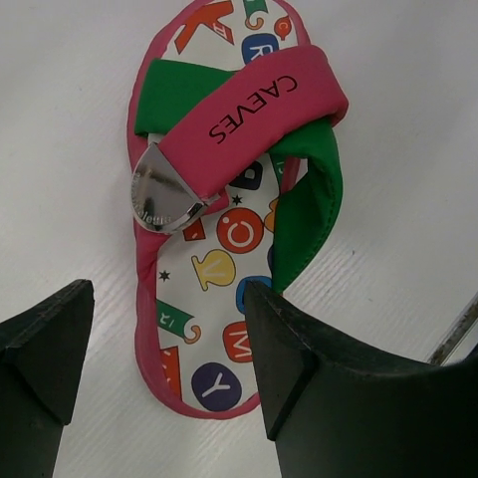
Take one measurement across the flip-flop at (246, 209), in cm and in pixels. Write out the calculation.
Actual size ~ 9.7 cm
Endpoints: (133, 209), (338, 209)
Size in pixels = 338 - 133 = 205 px
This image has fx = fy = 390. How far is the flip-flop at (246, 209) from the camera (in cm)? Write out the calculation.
Distance = focal length * actual size / size in pixels = 390 * 9.7 / 205 = 18.5 cm
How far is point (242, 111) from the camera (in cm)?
17.7
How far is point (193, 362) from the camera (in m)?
0.207
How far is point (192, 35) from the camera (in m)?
0.227
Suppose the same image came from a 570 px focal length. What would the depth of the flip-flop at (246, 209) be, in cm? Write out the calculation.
Distance = focal length * actual size / size in pixels = 570 * 9.7 / 205 = 27.0 cm
